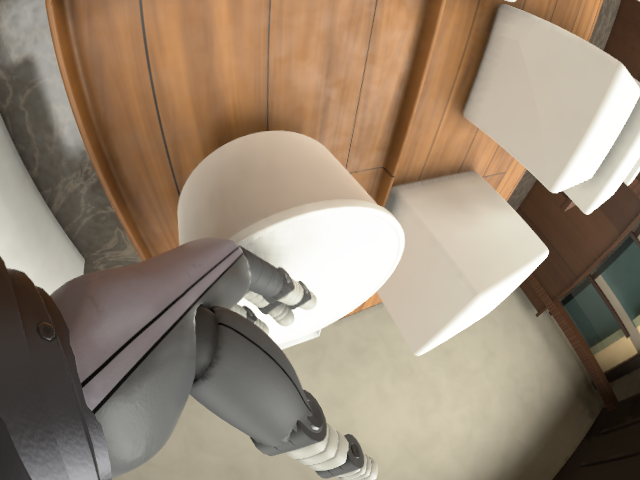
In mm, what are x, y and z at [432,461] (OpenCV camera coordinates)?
(1257, 2475, 2462)

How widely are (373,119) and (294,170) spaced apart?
21.1 cm

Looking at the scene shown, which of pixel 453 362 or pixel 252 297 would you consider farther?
pixel 453 362

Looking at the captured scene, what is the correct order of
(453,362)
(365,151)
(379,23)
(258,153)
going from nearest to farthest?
(258,153) → (379,23) → (365,151) → (453,362)

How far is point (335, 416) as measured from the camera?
9.159ft

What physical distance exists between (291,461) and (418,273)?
298.4cm

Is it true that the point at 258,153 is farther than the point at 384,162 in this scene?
No

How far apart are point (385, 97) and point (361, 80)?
1.97 inches

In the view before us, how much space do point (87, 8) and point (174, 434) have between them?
3.52 m

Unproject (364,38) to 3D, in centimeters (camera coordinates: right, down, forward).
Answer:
(5.1, -23.0, 27.9)

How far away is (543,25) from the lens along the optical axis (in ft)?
0.78

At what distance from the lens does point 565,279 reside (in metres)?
3.01

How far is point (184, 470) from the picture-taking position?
2.18m

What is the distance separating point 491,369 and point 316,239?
4.15m

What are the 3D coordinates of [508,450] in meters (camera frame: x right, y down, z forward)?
(2.358, 2.634, 2.467)

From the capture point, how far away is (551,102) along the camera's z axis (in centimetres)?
28.0

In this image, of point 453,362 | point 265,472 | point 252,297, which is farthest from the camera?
point 453,362

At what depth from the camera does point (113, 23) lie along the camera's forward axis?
16.2cm

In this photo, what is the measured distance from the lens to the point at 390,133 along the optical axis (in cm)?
41.2

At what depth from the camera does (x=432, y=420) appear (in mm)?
2787

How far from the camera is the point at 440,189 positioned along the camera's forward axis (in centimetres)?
52.6

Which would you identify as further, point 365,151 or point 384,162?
point 384,162

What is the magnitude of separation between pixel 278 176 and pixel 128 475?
3.75 m
